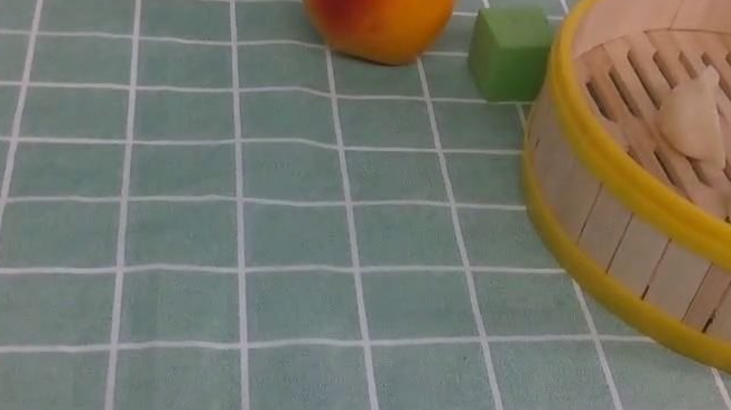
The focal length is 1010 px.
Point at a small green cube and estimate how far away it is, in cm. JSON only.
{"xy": [511, 42], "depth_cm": 49.9}
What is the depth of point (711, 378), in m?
0.412
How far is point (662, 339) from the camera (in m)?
0.419
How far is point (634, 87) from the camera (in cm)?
49.6
